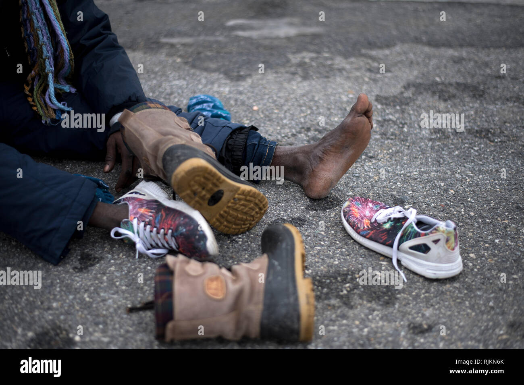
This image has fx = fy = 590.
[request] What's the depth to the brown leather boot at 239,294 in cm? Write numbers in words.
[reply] One hundred eleven centimetres.
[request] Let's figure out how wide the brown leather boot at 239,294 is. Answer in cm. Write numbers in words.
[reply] Thirteen centimetres.
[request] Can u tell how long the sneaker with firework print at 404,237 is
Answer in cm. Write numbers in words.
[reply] Twenty-nine centimetres.
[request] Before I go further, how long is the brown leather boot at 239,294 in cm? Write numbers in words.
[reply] Thirty centimetres.
